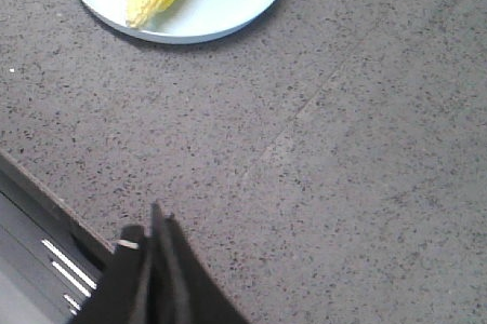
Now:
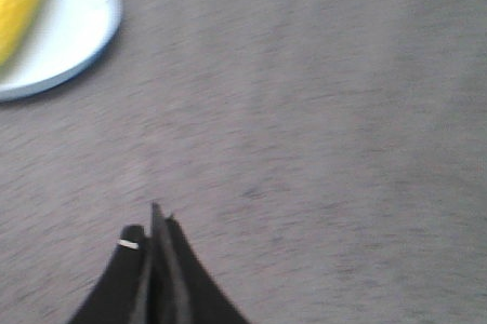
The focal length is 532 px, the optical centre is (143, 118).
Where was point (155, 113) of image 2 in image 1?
[310, 88]
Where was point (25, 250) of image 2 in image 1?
[171, 195]
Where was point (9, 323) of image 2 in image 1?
hidden
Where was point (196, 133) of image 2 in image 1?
[348, 118]
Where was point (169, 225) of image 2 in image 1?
on the gripper
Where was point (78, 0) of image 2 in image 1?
out of view
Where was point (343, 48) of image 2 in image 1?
out of view
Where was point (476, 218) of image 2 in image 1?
out of view
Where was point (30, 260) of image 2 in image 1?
[175, 206]
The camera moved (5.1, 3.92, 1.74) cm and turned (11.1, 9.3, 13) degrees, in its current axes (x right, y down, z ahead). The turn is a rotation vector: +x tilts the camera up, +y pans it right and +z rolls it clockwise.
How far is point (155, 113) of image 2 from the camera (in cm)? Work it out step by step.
Same point in image 1: (310, 88)
Lens distortion: small
With the camera's turn undone = (310, 88) rotated by (-11.1, -9.3, -13) degrees = (221, 164)
Parallax in x = 221 - 155 = 66 px
Pixels from centre = 221 - 143 = 78 px
Depth = (focal length * move right - pixels from centre * move ahead) / parallax = (532 * 5.1 - 78 * 1.74) / 66 = (2713.2 - 135.72) / 66 = 2577.48 / 66 = 39.1 cm
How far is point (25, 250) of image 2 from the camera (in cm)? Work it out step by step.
Same point in image 1: (171, 195)
Lens distortion: small
With the camera's turn undone = (171, 195) rotated by (-11.1, -9.3, -13) degrees = (114, 305)
Parallax in x = 114 - 25 = 89 px
Pixels from centre = 114 - 143 = -29 px
Depth = (focal length * move right - pixels from centre * move ahead) / parallax = (532 * 5.1 - (-29) * 1.74) / 89 = (2713.2 - (-50.46)) / 89 = 2763.66 / 89 = 31.1 cm
